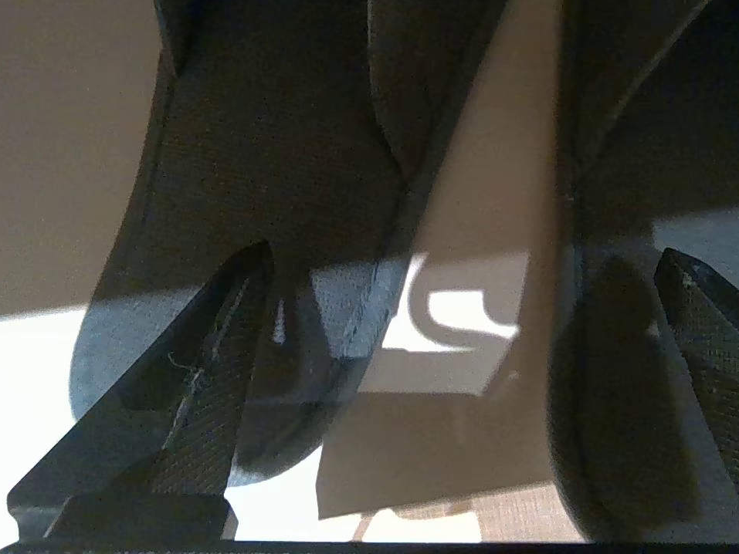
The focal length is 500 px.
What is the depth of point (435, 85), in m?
0.148
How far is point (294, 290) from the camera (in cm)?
14.6
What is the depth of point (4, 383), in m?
0.140
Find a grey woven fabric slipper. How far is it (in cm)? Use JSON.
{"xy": [310, 101], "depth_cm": 15.1}
